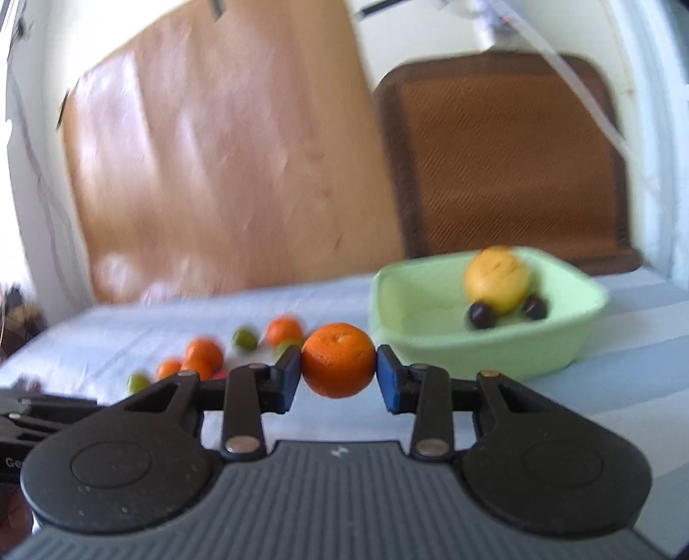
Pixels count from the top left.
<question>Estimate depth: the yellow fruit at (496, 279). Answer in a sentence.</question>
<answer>The depth is 10.2 in.</answer>
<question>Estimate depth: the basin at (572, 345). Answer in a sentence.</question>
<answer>The depth is 6.8 in.</answer>
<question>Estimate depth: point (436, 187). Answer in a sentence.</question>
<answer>The depth is 16.2 in.</answer>
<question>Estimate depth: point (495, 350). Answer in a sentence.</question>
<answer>The depth is 6.8 in.</answer>
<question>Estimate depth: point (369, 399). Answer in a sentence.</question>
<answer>The depth is 8.6 in.</answer>
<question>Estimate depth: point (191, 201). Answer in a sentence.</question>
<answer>The depth is 20.9 in.</answer>
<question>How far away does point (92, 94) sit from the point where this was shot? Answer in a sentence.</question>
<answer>I'd say 18.9 in.</answer>
